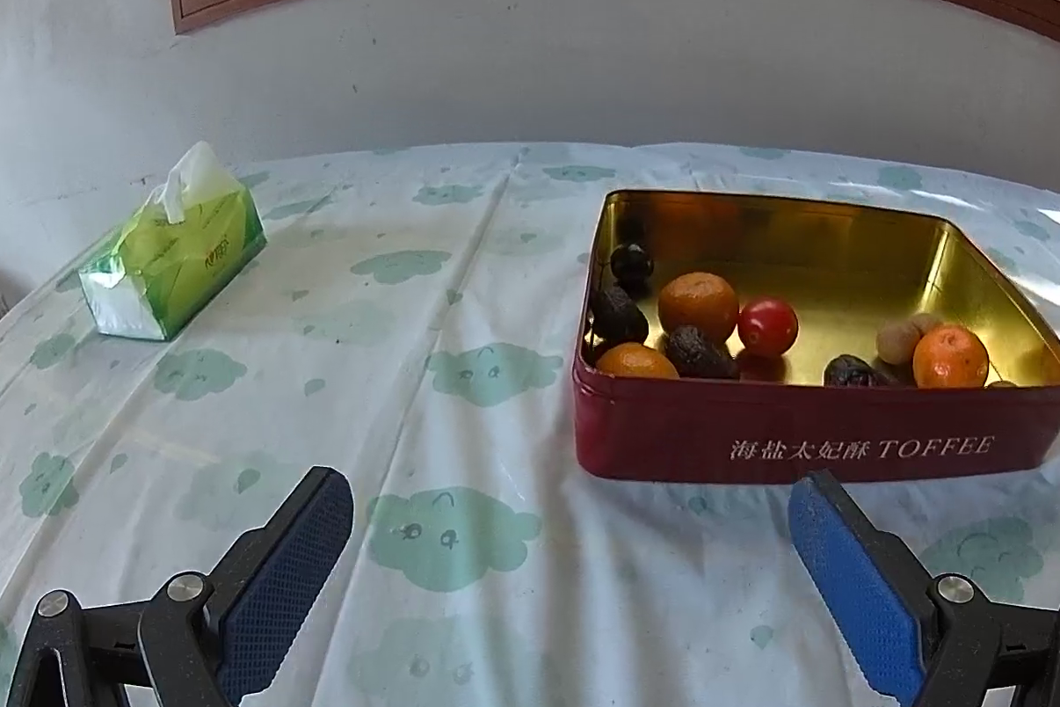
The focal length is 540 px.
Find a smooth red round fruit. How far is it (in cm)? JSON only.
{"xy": [768, 326], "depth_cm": 24.7}
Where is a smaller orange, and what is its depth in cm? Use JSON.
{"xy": [949, 358], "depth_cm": 20.9}
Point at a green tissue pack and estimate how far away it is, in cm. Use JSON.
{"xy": [197, 231], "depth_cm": 31.0}
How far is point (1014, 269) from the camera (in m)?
0.336
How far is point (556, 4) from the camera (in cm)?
59.1
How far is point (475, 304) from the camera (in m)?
0.310
